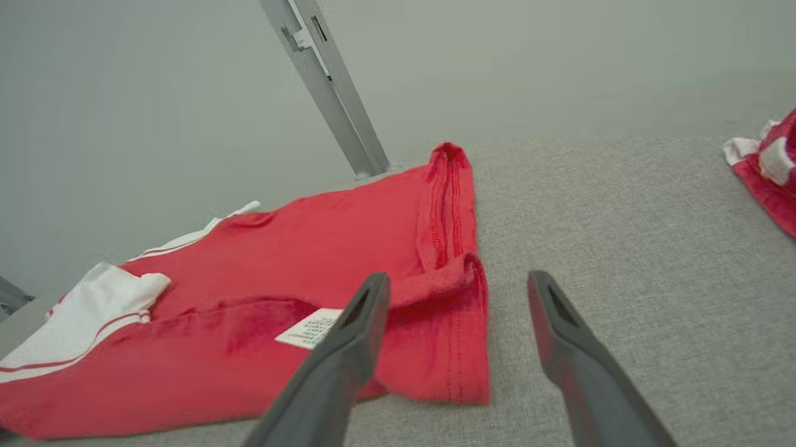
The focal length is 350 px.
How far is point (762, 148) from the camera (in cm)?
19.8
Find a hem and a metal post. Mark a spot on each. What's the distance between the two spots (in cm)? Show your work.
Hem: pixel (453, 334), depth ≈ 17.3 cm
Metal post: pixel (333, 93), depth ≈ 59.8 cm
Gap in the image plane ≈ 37.1 cm
Depth gap = 59.8 - 17.3 = 42.5 cm
Distance = √(gap in the image plane² + depth gap²) = √(37.1² + 42.5²) = 56.4 cm
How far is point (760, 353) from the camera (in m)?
0.14
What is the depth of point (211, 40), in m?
0.54
